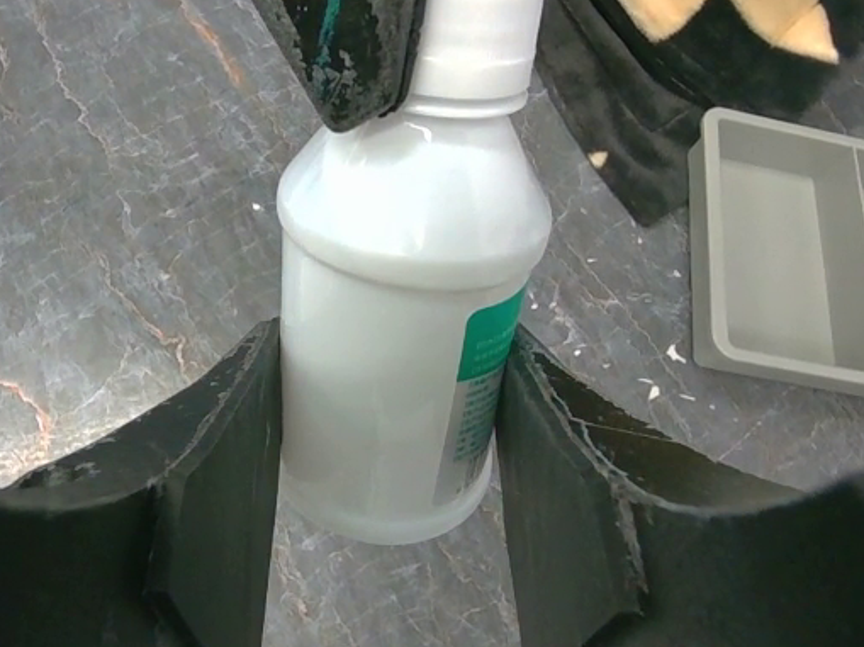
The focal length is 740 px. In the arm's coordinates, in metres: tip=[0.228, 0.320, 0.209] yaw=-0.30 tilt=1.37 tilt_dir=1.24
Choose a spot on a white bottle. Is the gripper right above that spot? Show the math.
White bottle: pixel (415, 211)
Going straight down, the gripper lands at: (390, 334)
Error right in the picture: about -0.004 m
Error up in the picture: about -0.001 m
Picture right, in the arm's axes = (cos(yaw), sin(yaw)) = (cos(-0.30), sin(-0.30)) = (0.955, -0.296)
Picture up, in the arm's axes = (-sin(yaw), cos(yaw)) = (0.296, 0.955)
Move = error right * picture right + error up * picture up = -0.004 * (0.955, -0.296) + (-0.001) * (0.296, 0.955) = (-0.004, 0.000) m
Goal = tip + move = (0.228, 0.320) + (-0.004, 0.000) = (0.224, 0.320) m
Distance to move = sqrt((-0.004)^2 + 0.000^2) = 0.004 m
Lined up (within 0.02 m)? 0.004 < 0.02, so yes
